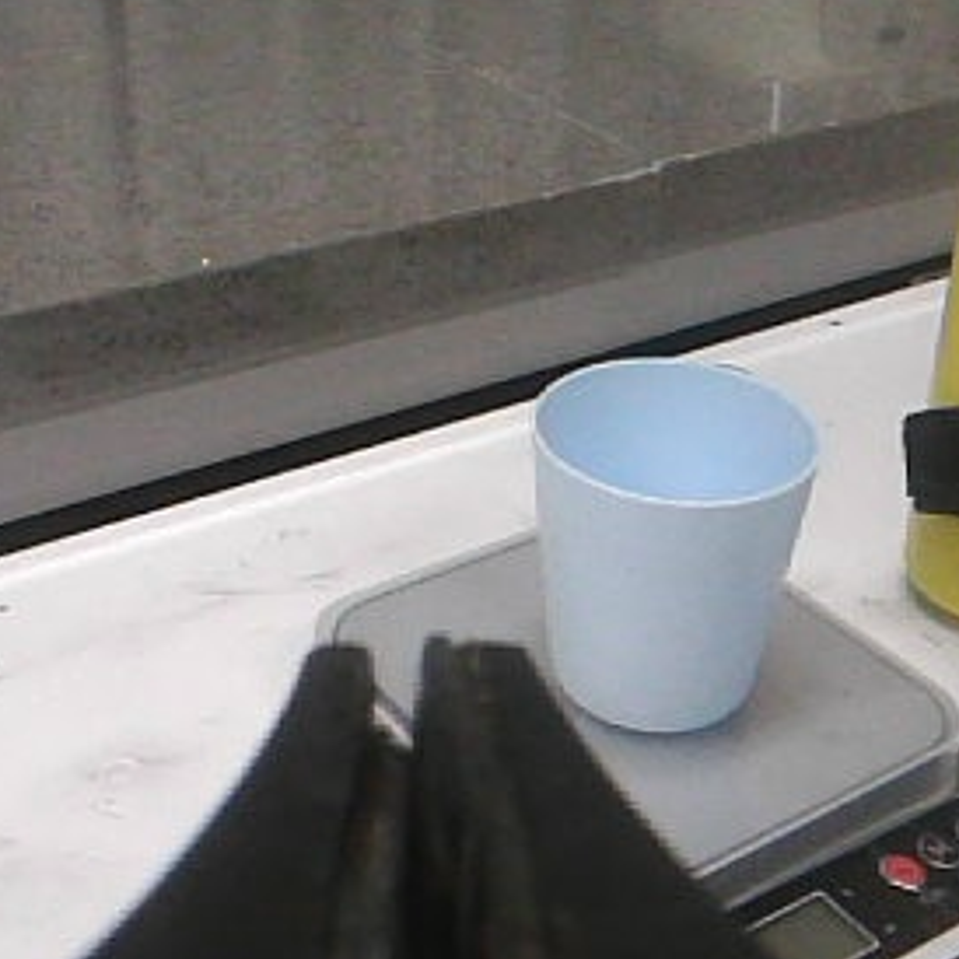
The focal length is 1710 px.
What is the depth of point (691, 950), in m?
0.08
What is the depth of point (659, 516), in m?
0.42
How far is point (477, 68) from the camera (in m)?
0.81
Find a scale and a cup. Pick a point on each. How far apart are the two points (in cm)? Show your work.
Scale: at (901, 876), depth ≈ 44.8 cm
Cup: at (677, 463), depth ≈ 48.4 cm
Offset in the image plane ≈ 11.8 cm
Depth offset = 48.4 − 44.8 = 3.6 cm
Distance = √(offset in the image plane² + depth offset²) = √(11.8² + 3.6²) = 12.3 cm
